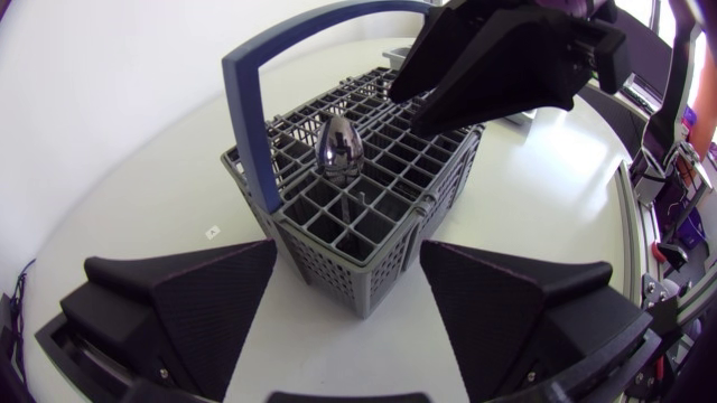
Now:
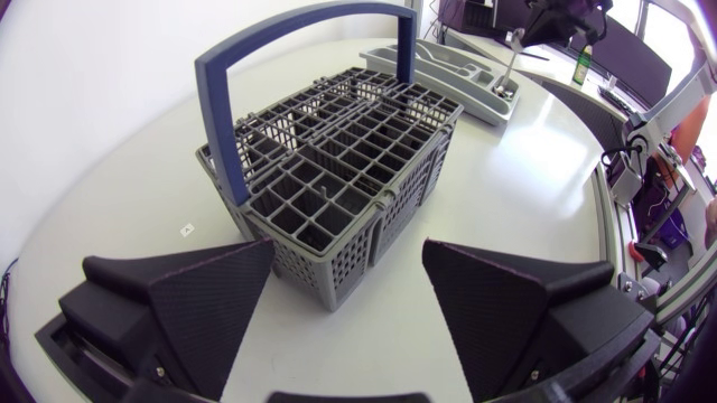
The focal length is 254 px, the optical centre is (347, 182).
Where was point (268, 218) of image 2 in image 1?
[304, 227]
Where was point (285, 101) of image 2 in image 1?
[312, 102]
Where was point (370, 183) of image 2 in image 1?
[408, 187]
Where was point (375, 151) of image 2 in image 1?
[411, 154]
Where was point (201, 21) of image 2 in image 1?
[220, 24]
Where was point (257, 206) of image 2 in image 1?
[290, 213]
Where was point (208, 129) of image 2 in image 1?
[238, 131]
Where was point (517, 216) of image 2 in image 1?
[544, 217]
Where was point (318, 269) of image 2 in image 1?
[358, 279]
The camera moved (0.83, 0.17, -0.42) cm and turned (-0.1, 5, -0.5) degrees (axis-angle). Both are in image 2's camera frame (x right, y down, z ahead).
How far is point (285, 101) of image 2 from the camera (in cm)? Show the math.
Same point in image 1: (312, 102)
Lens distortion: small
With the camera's turn undone = (312, 102) rotated by (0.1, -5, 0.5) degrees = (290, 100)
Disparity in x = 290 - 285 = 5 px, too small to triangulate
Depth by eye ≈ 23.1 cm
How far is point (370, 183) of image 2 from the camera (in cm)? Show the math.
Same point in image 1: (408, 187)
Lens distortion: small
With the camera's turn undone = (408, 187) rotated by (0.1, -5, 0.5) degrees = (385, 187)
Disparity in x = 385 - 370 = 15 px
Pixels from centre = 385 - 347 = 38 px
Depth = (focal length · move right - pixels from centre · move ahead) / disparity = (254 · 0.83 - 38 · (-0.42)) / 15 = (210.82 - (-15.96)) / 15 = 226.78 / 15 = 15.1 cm
